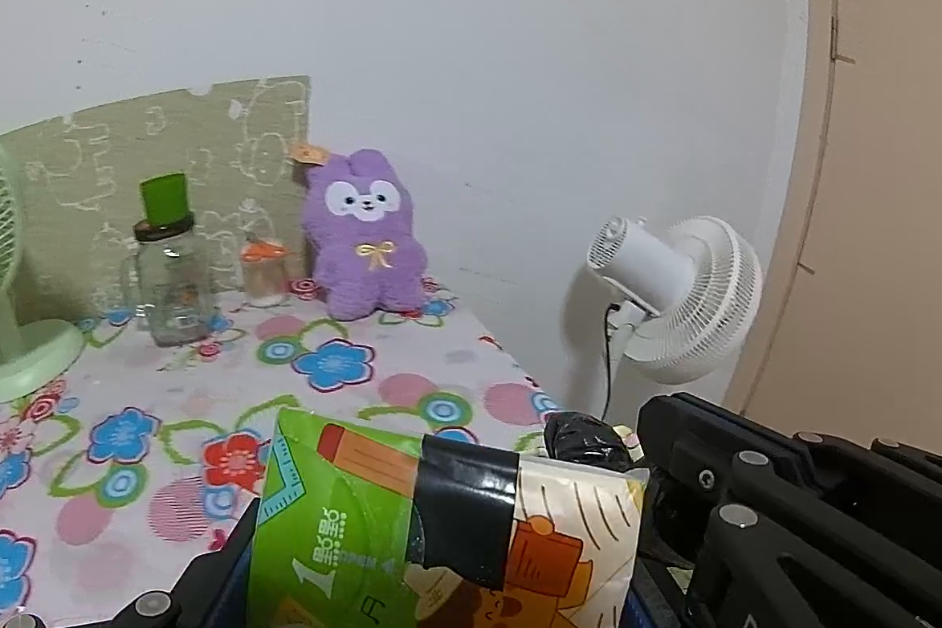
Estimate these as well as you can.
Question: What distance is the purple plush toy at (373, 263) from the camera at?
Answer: around 54.9 cm

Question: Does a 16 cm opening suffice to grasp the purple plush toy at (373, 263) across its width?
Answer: yes

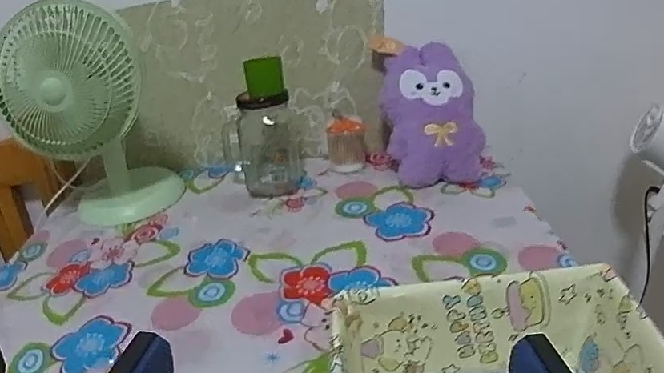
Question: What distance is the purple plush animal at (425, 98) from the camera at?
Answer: around 66.1 cm

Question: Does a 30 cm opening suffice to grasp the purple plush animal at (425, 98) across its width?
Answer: yes

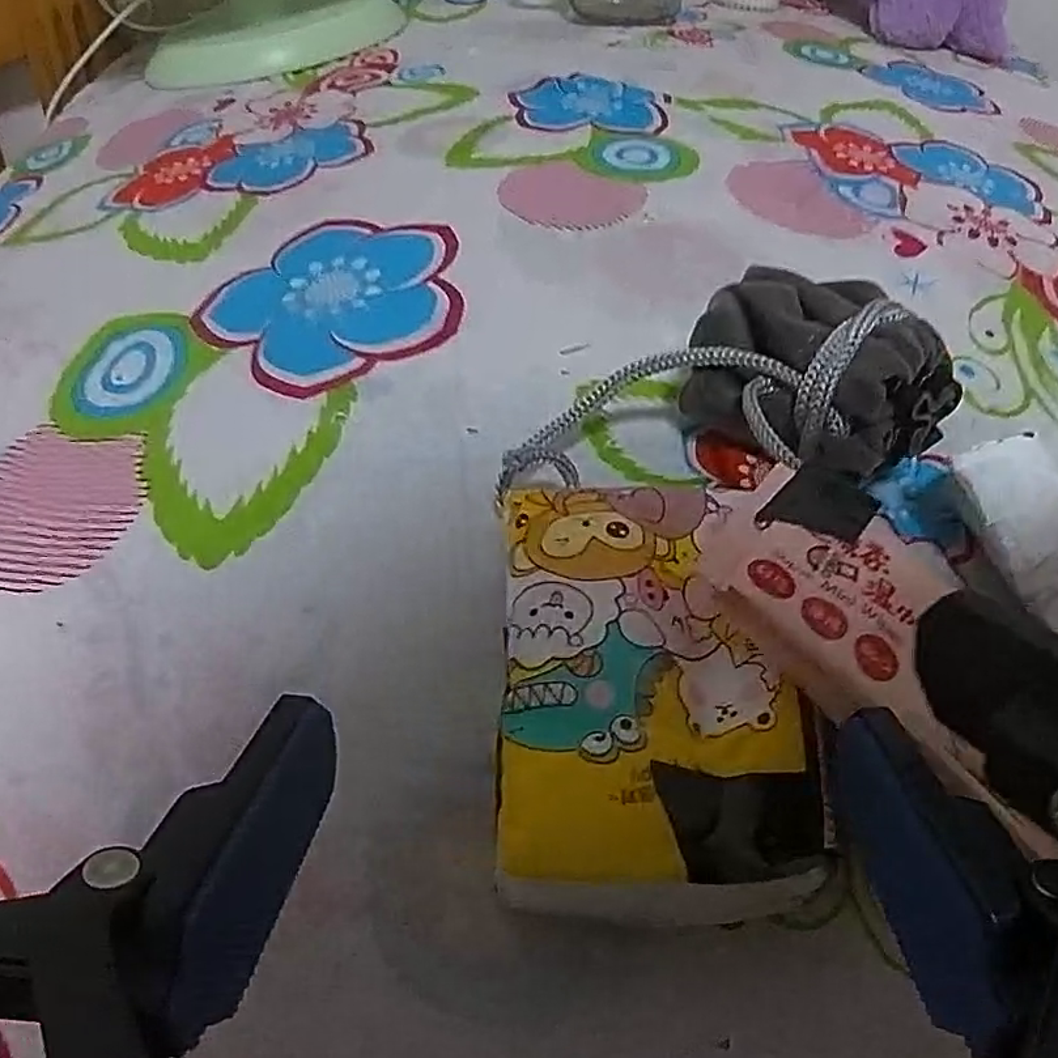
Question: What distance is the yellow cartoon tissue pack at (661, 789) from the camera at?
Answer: around 10.7 cm

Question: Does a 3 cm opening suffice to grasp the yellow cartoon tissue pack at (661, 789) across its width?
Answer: no

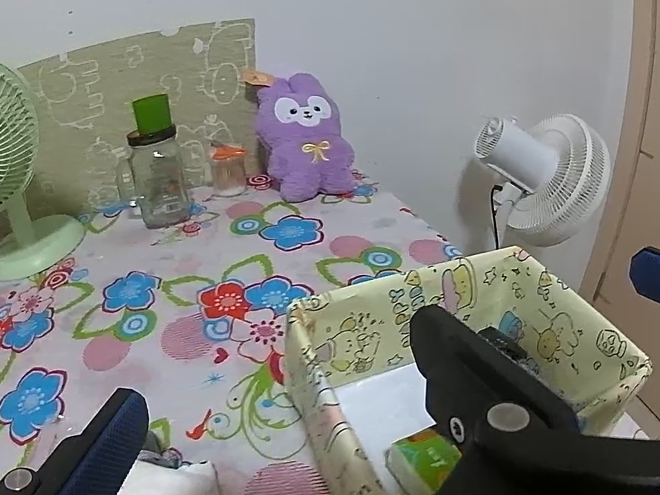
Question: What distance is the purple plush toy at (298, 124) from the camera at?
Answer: around 59.8 cm

